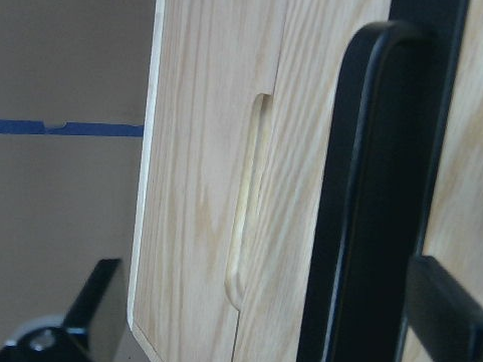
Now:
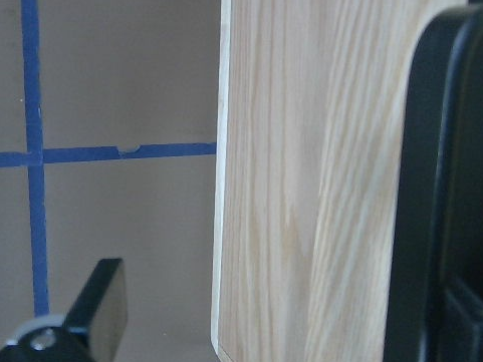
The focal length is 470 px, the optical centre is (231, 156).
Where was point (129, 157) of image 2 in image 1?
[54, 133]
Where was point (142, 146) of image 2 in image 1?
[68, 123]
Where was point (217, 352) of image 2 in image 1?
[131, 327]
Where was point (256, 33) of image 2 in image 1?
[186, 24]
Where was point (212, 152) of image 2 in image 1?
[138, 135]
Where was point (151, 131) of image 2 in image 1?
[78, 110]
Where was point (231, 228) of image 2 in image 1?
[152, 208]
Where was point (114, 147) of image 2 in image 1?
[40, 122]
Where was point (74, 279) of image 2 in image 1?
out of view
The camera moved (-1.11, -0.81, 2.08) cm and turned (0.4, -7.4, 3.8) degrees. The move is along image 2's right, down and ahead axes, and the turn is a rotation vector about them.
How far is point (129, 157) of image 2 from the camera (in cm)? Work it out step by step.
Match in image 1: (54, 133)
Lens distortion: small
With the camera's turn undone = (54, 133) rotated by (-0.4, 7.4, -3.8) degrees = (119, 146)
Parallax in y = 146 - 157 = -11 px
Pixels from centre = 146 - 156 = -10 px
Depth = (focal length * move down - pixels from centre * move ahead) / parallax = (470 * (-0.81) - (-10) * 2.08) / (-11) = (-380.7 - (-20.8)) / (-11) = -359.9 / (-11) = 32.7 cm
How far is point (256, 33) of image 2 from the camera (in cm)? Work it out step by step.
Match in image 1: (186, 24)
Lens distortion: small
With the camera's turn undone = (186, 24) rotated by (-0.4, 7.4, -3.8) degrees = (238, 29)
Parallax in x = 238 - 256 = -18 px
Pixels from centre = 238 - 231 = 7 px
Depth = (focal length * move right - pixels from centre * move ahead) / parallax = (470 * (-1.11) - 7 * 2.08) / (-18) = (-521.7 - 14.56) / (-18) = -536.26 / (-18) = 29.8 cm
